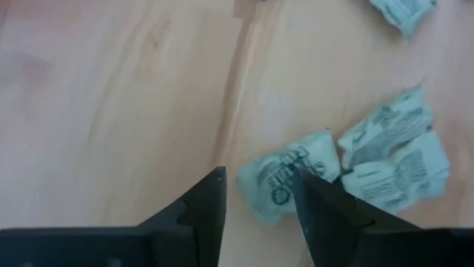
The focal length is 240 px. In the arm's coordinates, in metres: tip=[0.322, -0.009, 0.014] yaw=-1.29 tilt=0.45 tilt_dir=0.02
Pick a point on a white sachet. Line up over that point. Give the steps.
White sachet: pixel (264, 177)
Going straight down, the gripper lands at: (259, 176)
Offset right in the image ≈ 0.002 m
Offset up in the image ≈ 0.000 m
Image right, in the arm's axes = (cos(yaw), sin(yaw)) = (cos(-1.29), sin(-1.29)) = (0.277, -0.961)
Image up, in the arm's axes = (-sin(yaw), cos(yaw)) = (0.961, 0.277)
Move = offset right · image right + offset up · image up = 0.002 · (0.277, -0.961) + 0.000 · (0.961, 0.277) = (0.001, -0.002) m
Goal = tip + move = (0.322, -0.009) + (0.001, -0.002) = (0.323, -0.011) m
Distance to move = √(0.001² + (-0.002)²) = 0.002 m
Lined up before the move (within 0.02 m)? 0.002 < 0.02, so yes
